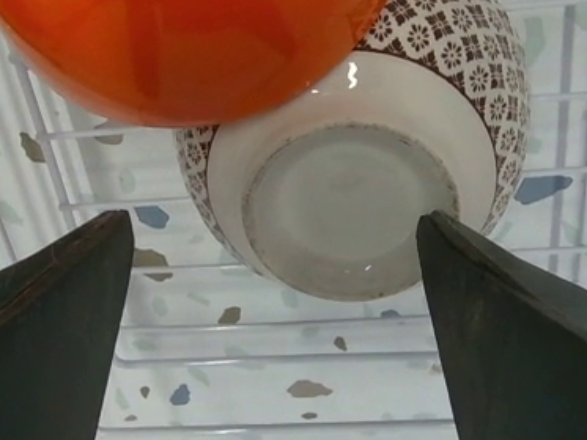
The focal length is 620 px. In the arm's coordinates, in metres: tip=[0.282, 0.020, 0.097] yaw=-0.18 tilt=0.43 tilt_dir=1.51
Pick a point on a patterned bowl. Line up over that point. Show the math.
Patterned bowl: at (315, 187)
Spot straight below the gripper: (271, 220)
Error right in the image ≈ 0.011 m
Error up in the image ≈ 0.009 m
Image right, in the arm's axes = (cos(yaw), sin(yaw)) = (cos(-0.18), sin(-0.18)) = (0.984, -0.179)
Image up, in the arm's axes = (-sin(yaw), cos(yaw)) = (0.179, 0.984)
Move = error right · image right + error up · image up = 0.011 · (0.984, -0.179) + 0.009 · (0.179, 0.984) = (0.012, 0.007) m
Target = tip + move = (0.282, 0.020) + (0.012, 0.007) = (0.294, 0.027) m
Distance to move = √(0.012² + 0.007²) = 0.014 m
Already lined up (within 0.02 m)? 0.014 < 0.02, so yes
